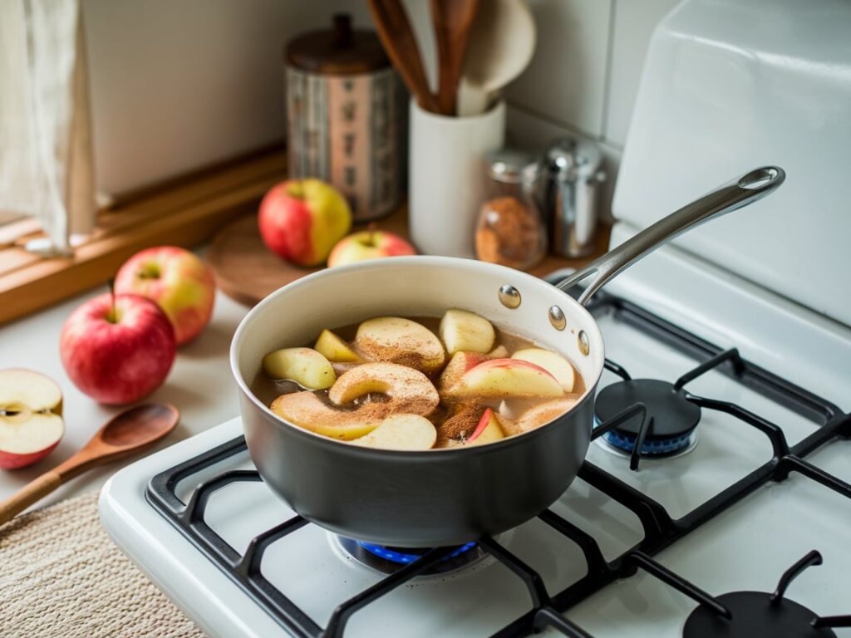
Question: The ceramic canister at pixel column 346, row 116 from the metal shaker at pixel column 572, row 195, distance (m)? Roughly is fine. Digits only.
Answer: 0.2

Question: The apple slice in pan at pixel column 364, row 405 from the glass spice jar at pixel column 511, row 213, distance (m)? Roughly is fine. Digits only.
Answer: 0.4

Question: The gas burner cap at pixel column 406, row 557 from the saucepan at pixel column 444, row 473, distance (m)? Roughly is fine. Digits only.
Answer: 0.1

